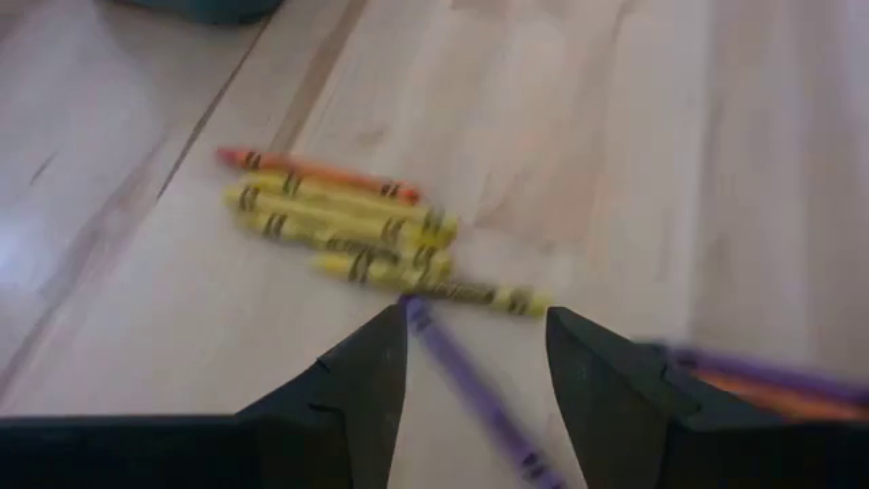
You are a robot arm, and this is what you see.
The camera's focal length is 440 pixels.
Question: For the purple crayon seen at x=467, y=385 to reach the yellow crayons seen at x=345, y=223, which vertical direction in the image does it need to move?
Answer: Up.

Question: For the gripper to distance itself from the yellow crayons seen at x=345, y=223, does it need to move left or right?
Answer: Right.

